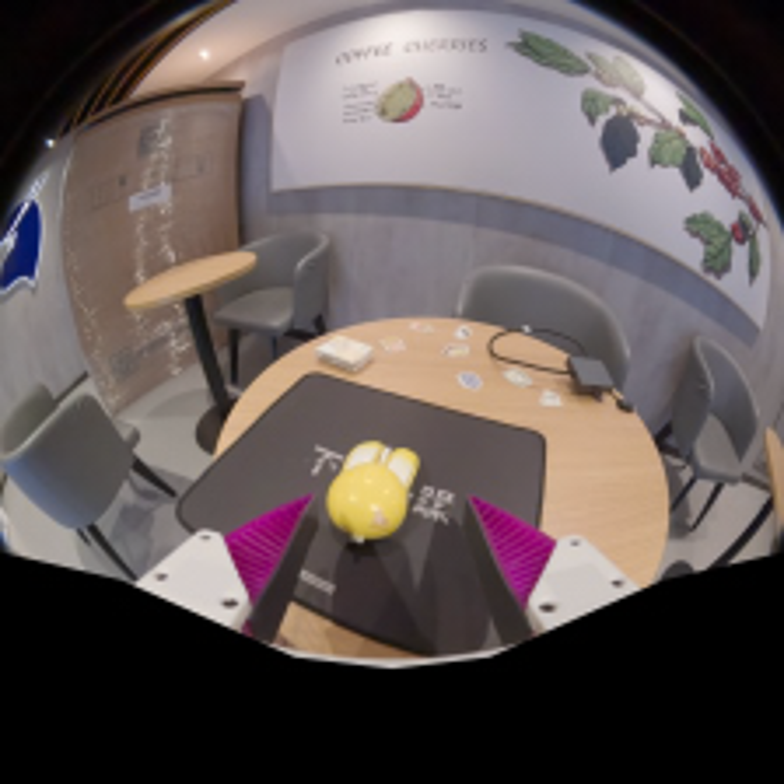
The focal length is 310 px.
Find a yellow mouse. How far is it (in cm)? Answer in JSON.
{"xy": [369, 502], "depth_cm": 20.0}
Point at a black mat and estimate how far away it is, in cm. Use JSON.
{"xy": [491, 456], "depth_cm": 28.8}
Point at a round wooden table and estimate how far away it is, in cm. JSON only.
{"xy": [421, 355], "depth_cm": 44.2}
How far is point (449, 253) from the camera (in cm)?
131.5
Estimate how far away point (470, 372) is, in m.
0.412
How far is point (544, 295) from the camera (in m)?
1.037
